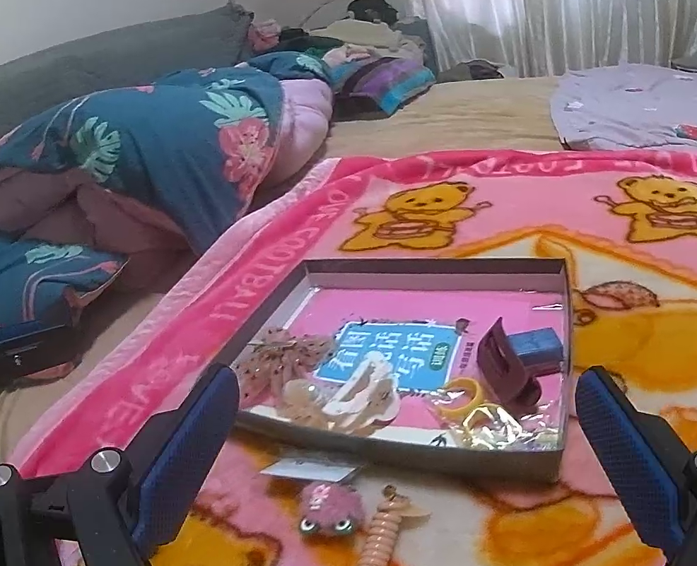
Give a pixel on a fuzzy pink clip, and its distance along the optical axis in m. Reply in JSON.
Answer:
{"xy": [330, 511], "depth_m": 0.244}

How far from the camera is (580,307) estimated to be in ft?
1.233

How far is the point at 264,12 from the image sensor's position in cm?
227.9

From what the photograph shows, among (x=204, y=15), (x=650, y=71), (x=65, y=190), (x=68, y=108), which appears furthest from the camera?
(x=204, y=15)

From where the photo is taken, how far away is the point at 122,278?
0.682 metres

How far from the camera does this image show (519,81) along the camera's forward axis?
4.535 feet

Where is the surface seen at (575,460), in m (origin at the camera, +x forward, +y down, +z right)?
(0.252, 0.127, 0.152)

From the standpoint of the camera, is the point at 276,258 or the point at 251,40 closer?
the point at 276,258

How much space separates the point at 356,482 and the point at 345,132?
1.116m

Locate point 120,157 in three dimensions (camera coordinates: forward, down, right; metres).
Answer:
(0.549, -0.172, -0.336)

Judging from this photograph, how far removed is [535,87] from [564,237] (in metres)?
1.078

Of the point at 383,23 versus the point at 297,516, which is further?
the point at 383,23

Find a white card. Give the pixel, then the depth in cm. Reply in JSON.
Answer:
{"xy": [309, 468], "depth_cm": 29.6}

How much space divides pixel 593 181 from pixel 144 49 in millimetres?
1711

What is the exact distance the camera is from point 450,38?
2391 millimetres

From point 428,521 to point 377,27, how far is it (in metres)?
2.589

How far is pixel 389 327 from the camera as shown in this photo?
428mm

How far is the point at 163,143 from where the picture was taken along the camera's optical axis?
582mm

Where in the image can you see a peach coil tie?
[381, 550]

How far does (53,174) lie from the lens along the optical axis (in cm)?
56.0
